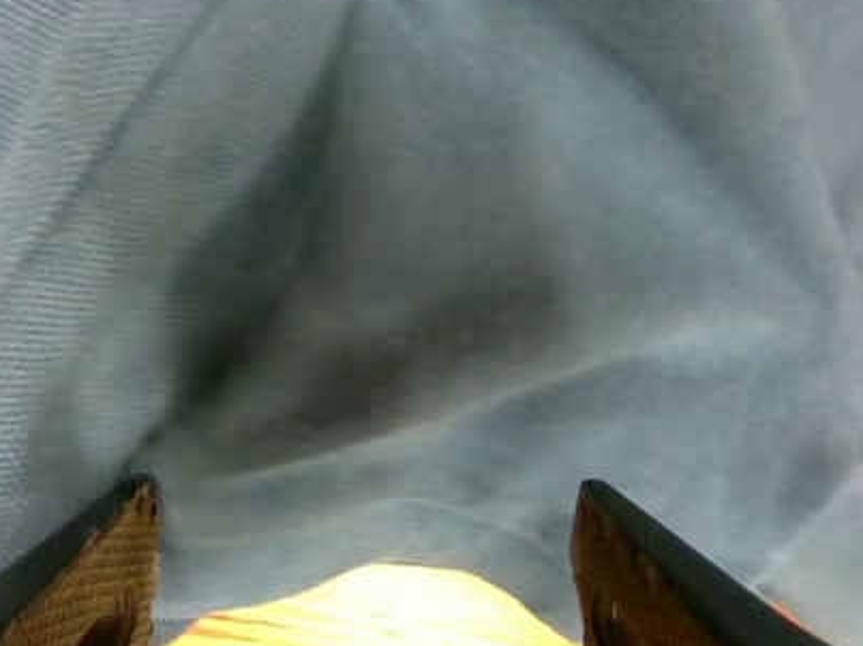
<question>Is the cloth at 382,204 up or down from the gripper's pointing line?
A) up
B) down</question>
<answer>A</answer>
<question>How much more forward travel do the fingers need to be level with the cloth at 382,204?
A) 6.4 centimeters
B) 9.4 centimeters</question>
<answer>A</answer>
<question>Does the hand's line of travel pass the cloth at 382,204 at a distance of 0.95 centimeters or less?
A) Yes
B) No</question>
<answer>B</answer>
